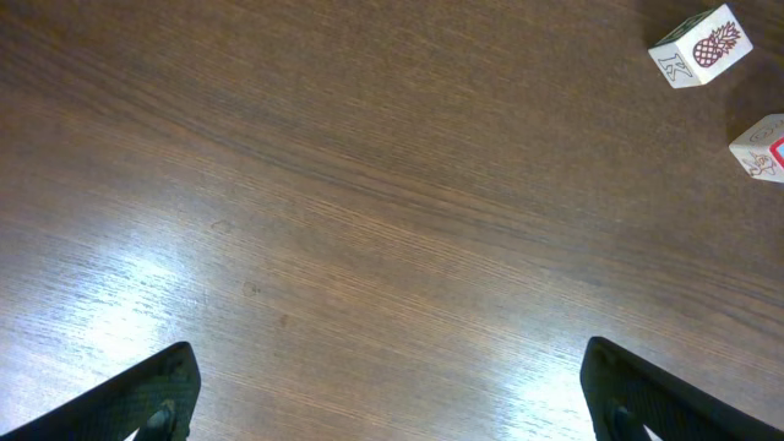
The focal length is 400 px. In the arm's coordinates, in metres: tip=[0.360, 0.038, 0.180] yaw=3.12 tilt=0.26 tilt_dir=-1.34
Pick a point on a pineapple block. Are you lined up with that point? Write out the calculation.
Pineapple block: at (701, 47)
Spot straight below the gripper: (409, 213)
Error right in the picture ≈ 0.160 m
Error up in the picture ≈ 0.103 m
Picture right, in the arm's axes = (cos(yaw), sin(yaw)) = (cos(3.12), sin(3.12)) = (-1.000, 0.022)
Picture up, in the arm's axes = (-sin(yaw), cos(yaw)) = (-0.022, -1.000)
Move = error right × picture right + error up × picture up = 0.160 × (-1.000, 0.022) + 0.103 × (-0.022, -1.000) = (-0.162, -0.099) m
New position = tip + move = (0.360, 0.038) + (-0.162, -0.099) = (0.198, -0.061) m
Length of the move = √((-0.162)² + (-0.099)²) = 0.190 m
Lined up (within 0.02 m)? 0.190 ≥ 0.02, so no
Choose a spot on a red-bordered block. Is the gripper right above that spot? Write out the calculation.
Red-bordered block: at (762, 147)
Spot straight below the gripper: (409, 213)
Error right in the picture ≈ 0.208 m
Error up in the picture ≈ 0.050 m
Picture right, in the arm's axes = (cos(yaw), sin(yaw)) = (cos(3.12), sin(3.12)) = (-1.000, 0.022)
Picture up, in the arm's axes = (-sin(yaw), cos(yaw)) = (-0.022, -1.000)
Move = error right × picture right + error up × picture up = 0.208 × (-1.000, 0.022) + 0.050 × (-0.022, -1.000) = (-0.209, -0.045) m
New position = tip + move = (0.360, 0.038) + (-0.209, -0.045) = (0.151, -0.007) m
Length of the move = √((-0.209)² + (-0.045)²) = 0.214 m
Lined up (within 0.02 m)? 0.214 ≥ 0.02, so no
